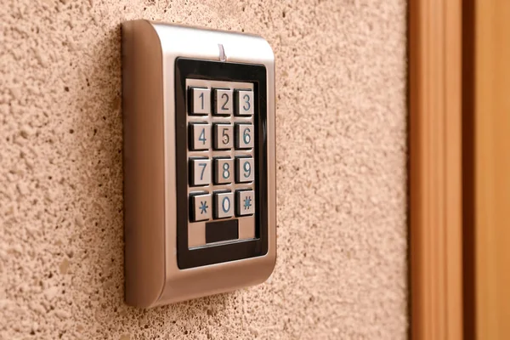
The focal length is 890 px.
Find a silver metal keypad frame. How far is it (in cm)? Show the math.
Position in the image: (162, 170)
Edge pixels: (180, 27), (180, 300)
Size in the image = 300 - 27 = 273 px
Physical size: about 11.9 cm
Distance = focal length * physical size / size in the image = 890 * 11.9 / 273 = 38.8 cm
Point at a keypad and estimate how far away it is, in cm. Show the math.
Position in the image: (222, 151)
Edge pixels: (218, 82), (223, 219)
Size in the image = sqrt((223 - 218)^2 + (219 - 82)^2) = 137 px
Physical size: about 6.2 cm
Distance = focal length * physical size / size in the image = 890 * 6.2 / 137 = 40.3 cm
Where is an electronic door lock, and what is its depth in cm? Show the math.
Position in the image: (196, 161)
Edge pixels: (196, 28), (196, 296)
Size in the image = 296 - 28 = 268 px
Physical size: about 11.8 cm
Distance = focal length * physical size / size in the image = 890 * 11.8 / 268 = 39.2 cm
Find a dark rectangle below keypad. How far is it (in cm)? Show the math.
Position in the image: (222, 230)
Edge pixels: (206, 234), (238, 228)
Size in the image = sqrt((238 - 206)^2 + (234 - 228)^2) = 33 px
Physical size: about 1.5 cm
Distance = focal length * physical size / size in the image = 890 * 1.5 / 33 = 40.5 cm
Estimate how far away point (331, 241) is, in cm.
49.8
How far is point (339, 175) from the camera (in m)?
0.502
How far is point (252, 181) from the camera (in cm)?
41.5
